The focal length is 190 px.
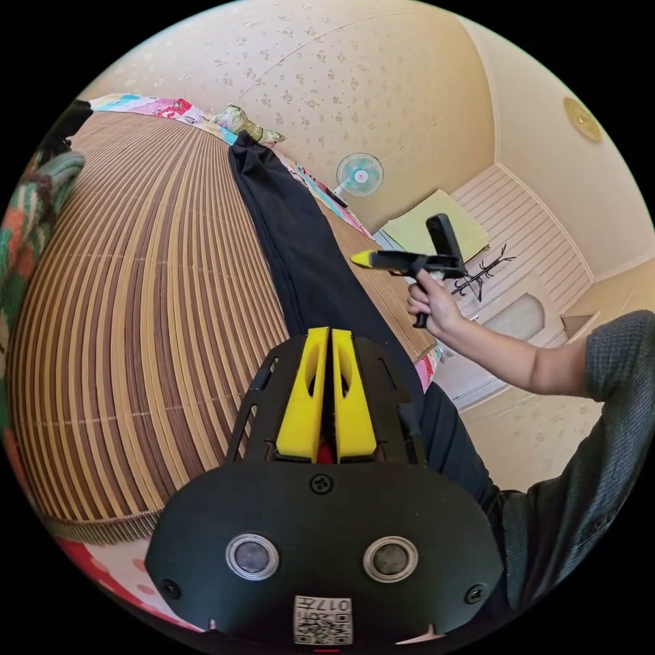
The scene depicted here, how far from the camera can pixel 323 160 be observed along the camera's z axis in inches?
50.72

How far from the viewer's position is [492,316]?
2.00 metres

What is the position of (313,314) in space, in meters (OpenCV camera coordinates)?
(-0.024, -0.025, 0.240)

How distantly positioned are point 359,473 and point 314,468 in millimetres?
14

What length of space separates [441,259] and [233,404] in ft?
1.12

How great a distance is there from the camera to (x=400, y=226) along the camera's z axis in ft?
7.38

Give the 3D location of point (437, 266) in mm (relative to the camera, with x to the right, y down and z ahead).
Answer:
(174, -113, 279)

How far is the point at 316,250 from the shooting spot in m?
0.36

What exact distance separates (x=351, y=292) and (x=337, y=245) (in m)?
0.18

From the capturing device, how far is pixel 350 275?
0.41 metres

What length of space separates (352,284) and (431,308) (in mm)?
169

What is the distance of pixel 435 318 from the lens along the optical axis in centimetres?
30.2

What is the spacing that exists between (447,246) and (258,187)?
43.2 centimetres

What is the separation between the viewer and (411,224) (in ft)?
7.14

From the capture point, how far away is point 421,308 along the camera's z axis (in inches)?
12.16

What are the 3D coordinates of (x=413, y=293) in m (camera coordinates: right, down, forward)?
(0.138, -0.069, 0.305)

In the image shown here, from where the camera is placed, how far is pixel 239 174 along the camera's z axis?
1.157 feet
